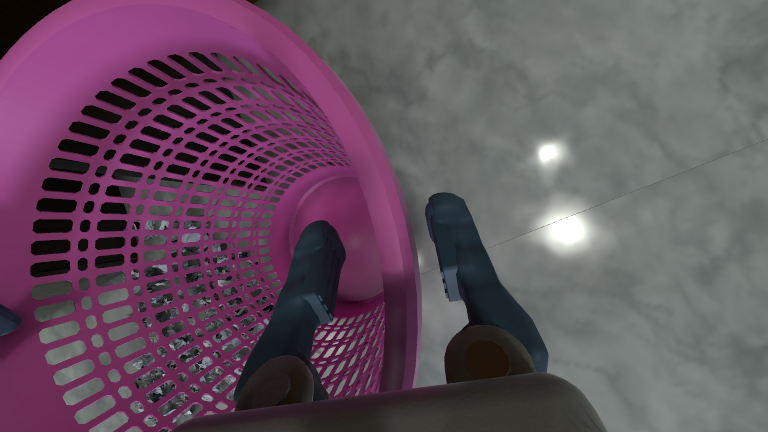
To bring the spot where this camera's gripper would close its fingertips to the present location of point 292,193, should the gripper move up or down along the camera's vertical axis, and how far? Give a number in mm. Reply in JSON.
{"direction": "up", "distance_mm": 42}

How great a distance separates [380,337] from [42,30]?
0.306 metres

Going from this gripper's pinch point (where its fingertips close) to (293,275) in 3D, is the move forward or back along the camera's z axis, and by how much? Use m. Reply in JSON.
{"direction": "back", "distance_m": 0.020}

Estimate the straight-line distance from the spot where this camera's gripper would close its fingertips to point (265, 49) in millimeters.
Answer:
95

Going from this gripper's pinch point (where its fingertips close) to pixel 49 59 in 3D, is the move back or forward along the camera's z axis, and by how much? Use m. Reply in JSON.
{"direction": "forward", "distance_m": 0.042}

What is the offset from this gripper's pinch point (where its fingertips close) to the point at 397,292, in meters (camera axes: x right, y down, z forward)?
(0.005, 0.023, -0.019)

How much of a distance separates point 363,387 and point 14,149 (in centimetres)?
28.9

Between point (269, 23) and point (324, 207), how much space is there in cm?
36.1

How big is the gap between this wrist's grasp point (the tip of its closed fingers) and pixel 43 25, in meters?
0.219

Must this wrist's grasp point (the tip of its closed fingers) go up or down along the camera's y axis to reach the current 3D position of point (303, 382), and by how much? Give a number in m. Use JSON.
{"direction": "down", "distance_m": 0.033}

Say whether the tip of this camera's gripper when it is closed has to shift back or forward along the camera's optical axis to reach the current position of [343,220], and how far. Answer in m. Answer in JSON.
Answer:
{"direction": "forward", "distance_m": 0.336}

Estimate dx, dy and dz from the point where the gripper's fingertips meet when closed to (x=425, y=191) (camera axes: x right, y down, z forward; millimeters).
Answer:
(64, -44, 306)

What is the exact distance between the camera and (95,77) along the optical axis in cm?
18.4

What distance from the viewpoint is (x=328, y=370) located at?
1.551 ft

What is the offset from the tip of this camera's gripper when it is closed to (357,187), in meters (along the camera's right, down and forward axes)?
(-0.043, -0.052, 0.330)

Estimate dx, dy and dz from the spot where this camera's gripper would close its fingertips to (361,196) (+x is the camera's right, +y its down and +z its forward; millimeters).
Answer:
(-36, -38, 328)

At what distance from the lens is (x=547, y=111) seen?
0.386 m

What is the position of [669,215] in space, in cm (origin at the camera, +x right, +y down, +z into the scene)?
(36.1, -0.1, 35.2)

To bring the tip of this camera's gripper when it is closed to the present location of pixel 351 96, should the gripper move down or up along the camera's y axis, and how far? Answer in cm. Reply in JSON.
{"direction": "up", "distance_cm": 5.4}

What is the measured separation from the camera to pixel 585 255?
37.6cm
